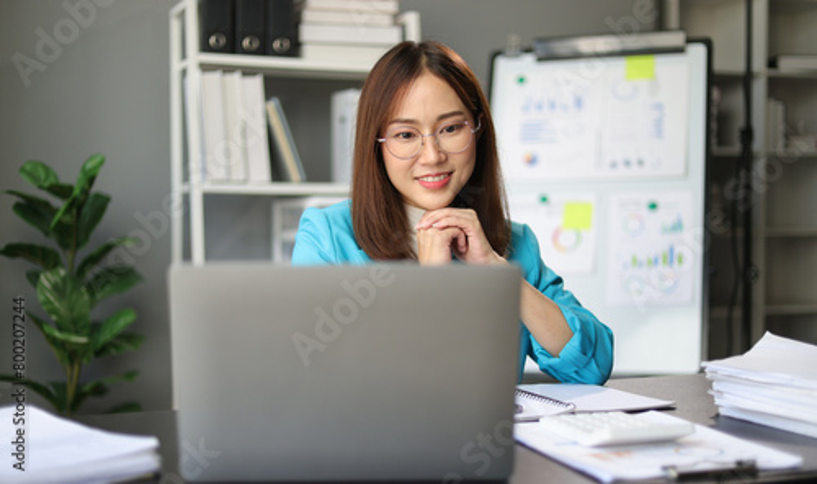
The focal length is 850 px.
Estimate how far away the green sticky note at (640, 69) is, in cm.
306.6
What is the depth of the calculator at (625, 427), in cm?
103.5
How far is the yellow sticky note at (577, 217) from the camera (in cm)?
307.0
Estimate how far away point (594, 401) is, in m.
1.257
